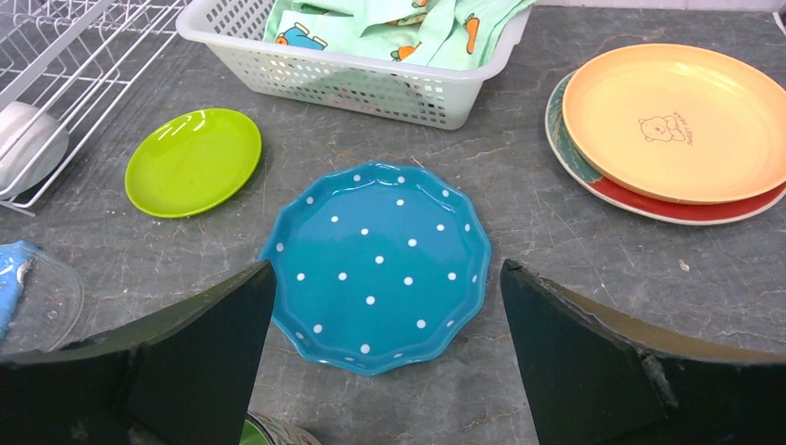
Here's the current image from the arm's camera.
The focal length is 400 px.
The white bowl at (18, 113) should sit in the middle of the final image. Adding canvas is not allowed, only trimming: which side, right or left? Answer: Right.
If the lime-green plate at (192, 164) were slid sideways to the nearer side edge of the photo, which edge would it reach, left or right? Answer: Left.
